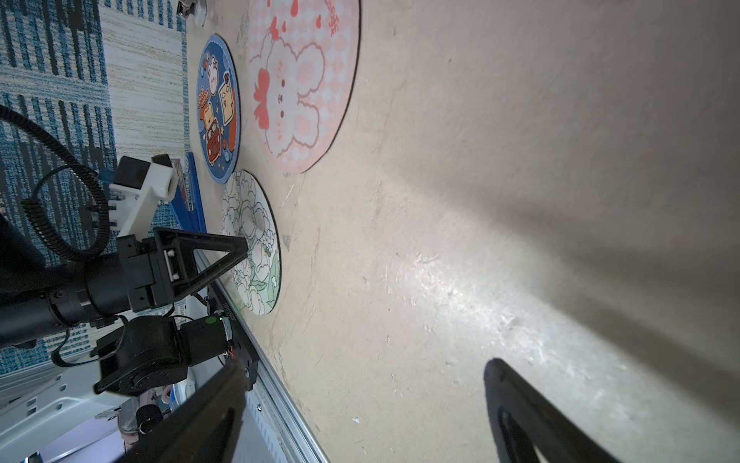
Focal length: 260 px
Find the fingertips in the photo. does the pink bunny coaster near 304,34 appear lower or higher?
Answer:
In the photo, the pink bunny coaster near 304,34 appears higher than the fingertips.
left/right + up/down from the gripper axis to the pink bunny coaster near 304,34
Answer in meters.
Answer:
The gripper should go 0.05 meters left and 0.13 meters up.
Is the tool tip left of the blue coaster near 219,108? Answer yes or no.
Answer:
No
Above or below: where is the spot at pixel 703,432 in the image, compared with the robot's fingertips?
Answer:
The spot at pixel 703,432 appears below the robot's fingertips in the image.
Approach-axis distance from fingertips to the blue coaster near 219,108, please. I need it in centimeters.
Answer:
33 centimeters from the fingertips.
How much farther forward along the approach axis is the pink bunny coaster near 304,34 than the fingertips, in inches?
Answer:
About 8 inches.
